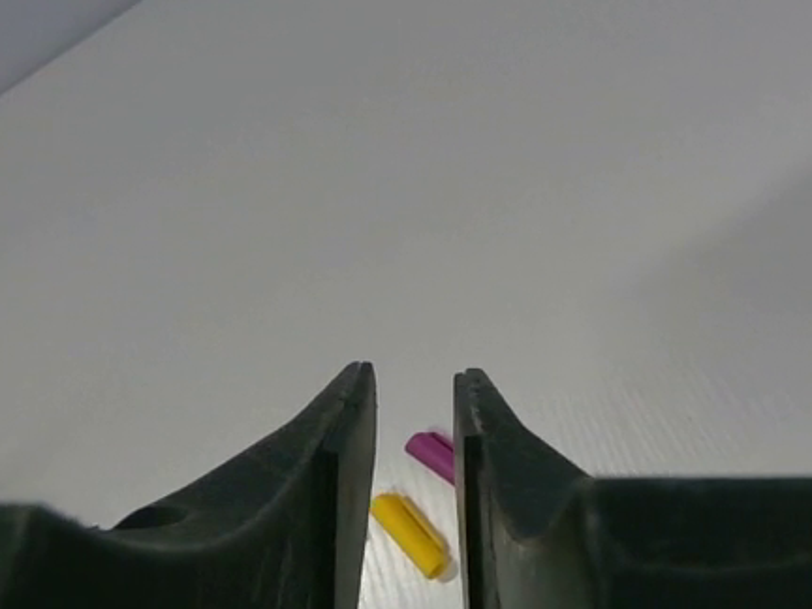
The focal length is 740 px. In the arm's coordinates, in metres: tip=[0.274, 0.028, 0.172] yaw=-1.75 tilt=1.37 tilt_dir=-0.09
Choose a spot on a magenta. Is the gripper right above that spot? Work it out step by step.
Magenta: pixel (431, 453)
Where the gripper would land: (611, 514)
Offset right in the picture ~ -0.072 m
Offset up in the picture ~ 0.030 m
Picture right, in the arm's axes = (cos(yaw), sin(yaw)) = (cos(-1.75), sin(-1.75)) = (-0.178, -0.984)
Picture up, in the arm's axes = (-sin(yaw), cos(yaw)) = (0.984, -0.178)
Move = offset right * picture right + offset up * picture up = -0.072 * (-0.178, -0.984) + 0.030 * (0.984, -0.178) = (0.042, 0.066) m
Target = tip + move = (0.274, 0.028) + (0.042, 0.066) = (0.316, 0.094) m
Distance to move = sqrt(0.042**2 + 0.066**2) = 0.078 m
Lined up (within 0.02 m)? 0.078 >= 0.02, so no
